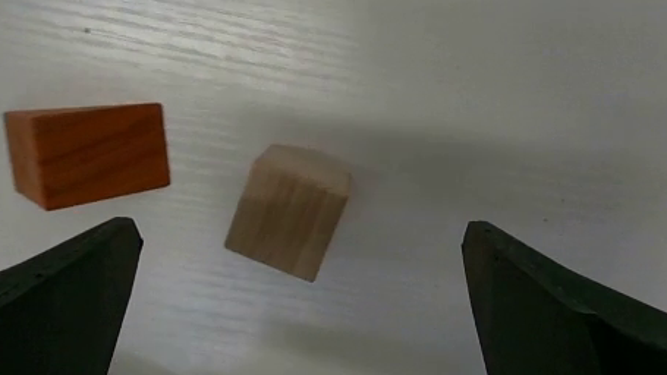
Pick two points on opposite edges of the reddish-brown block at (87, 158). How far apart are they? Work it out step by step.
Actual size ≈ 3.0 cm
Edges: (84, 108), (90, 202)
Apparent size = √((90 − 84)² + (202 − 108)²) = 94 px
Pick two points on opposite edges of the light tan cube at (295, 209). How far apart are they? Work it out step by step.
Actual size ≈ 2.9 cm
Edges: (244, 189), (336, 225)
Apparent size = √((336 − 244)² + (225 − 189)²) = 99 px
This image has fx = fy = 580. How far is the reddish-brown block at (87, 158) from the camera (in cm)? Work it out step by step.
Distance from the camera = focal length × actual size / apparent size = 580 × 3.0 / 94 = 18.5 cm
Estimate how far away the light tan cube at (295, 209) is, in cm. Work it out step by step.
Distance from the camera = focal length × actual size / apparent size = 580 × 2.9 / 99 = 17.0 cm
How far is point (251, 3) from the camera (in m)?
0.187
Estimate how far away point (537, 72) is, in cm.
18.3
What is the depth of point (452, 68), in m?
0.185
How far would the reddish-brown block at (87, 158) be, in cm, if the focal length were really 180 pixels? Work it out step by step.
Distance from the camera = focal length × actual size / apparent size = 180 × 3.0 / 94 = 5.7 cm
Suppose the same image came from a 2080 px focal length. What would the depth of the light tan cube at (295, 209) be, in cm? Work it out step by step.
Distance from the camera = focal length × actual size / apparent size = 2080 × 2.9 / 99 = 60.9 cm
